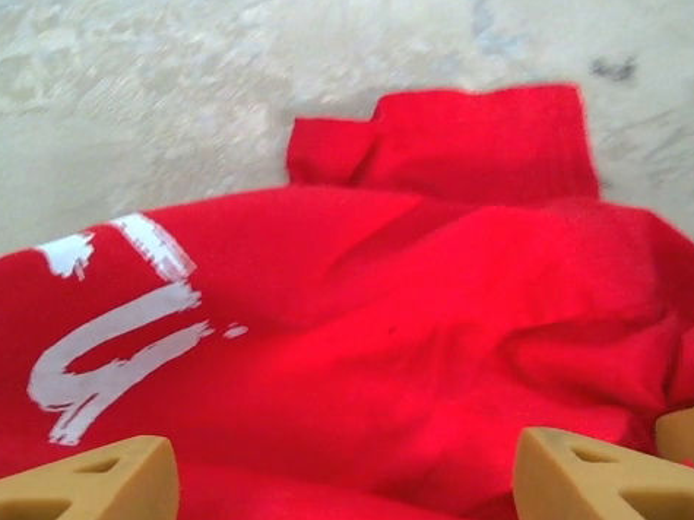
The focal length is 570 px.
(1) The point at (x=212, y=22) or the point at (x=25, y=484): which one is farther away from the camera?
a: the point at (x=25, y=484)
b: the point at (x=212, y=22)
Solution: b
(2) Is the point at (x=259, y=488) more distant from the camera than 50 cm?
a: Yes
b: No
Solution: b
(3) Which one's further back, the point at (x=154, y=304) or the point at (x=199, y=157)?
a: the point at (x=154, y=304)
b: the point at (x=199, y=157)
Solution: b
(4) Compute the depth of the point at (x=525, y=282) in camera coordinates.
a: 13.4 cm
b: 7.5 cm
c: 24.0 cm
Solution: c
